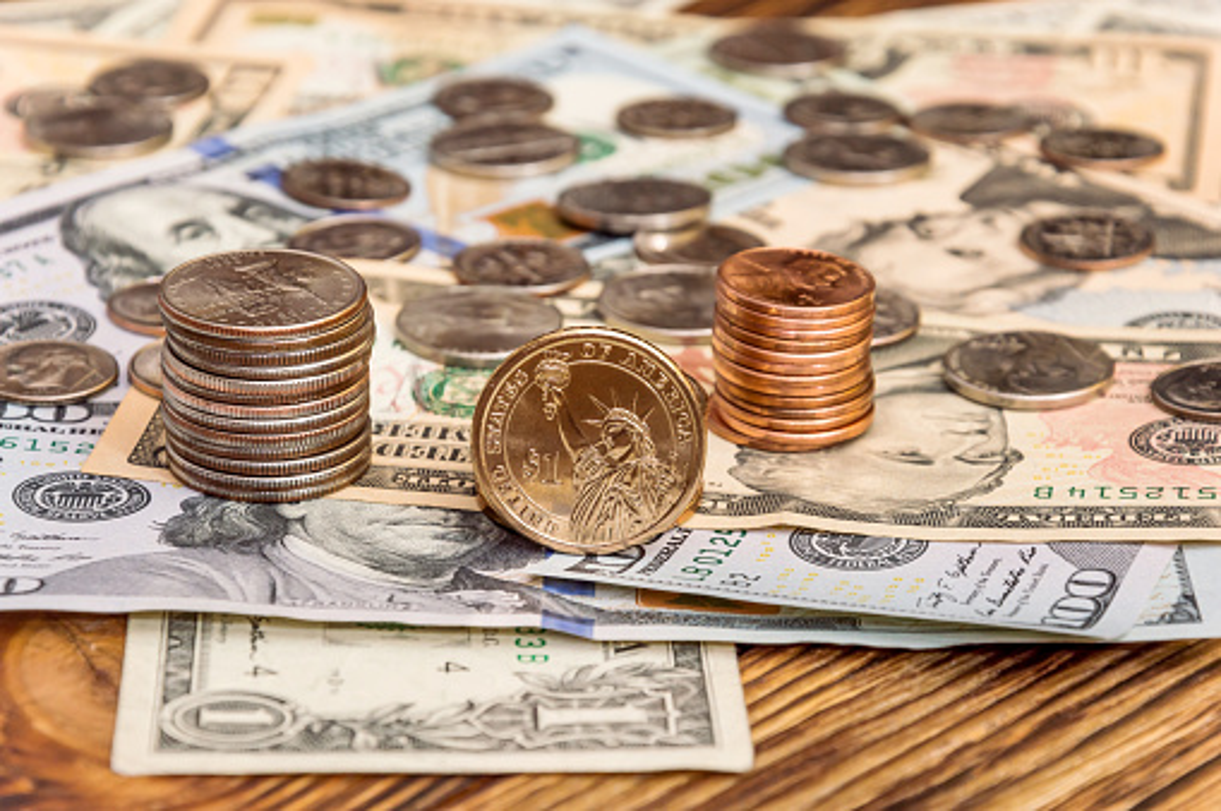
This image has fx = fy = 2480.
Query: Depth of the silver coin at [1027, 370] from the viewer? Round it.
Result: It's 14 inches away.
